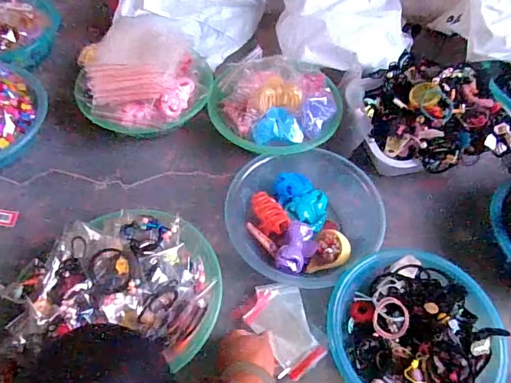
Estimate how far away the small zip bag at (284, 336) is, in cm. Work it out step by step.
Edges: (259, 286), (310, 369)
Real span ≈ 14.0 cm
Span in the image = √((310 − 259)² + (369 − 286)²) = 97 px
Focal length ≈ 410 px
Depth = focal length × real span ÷ span in the image = 410 × 14.0 ÷ 97 = 59.2 cm
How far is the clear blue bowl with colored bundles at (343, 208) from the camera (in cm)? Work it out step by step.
Edges: (223, 217), (386, 217)
Real span ≈ 26.1 cm
Span in the image = 386 − 223 = 163 px
Depth = focal length × real span ÷ span in the image = 410 × 26.1 ÷ 163 = 65.7 cm
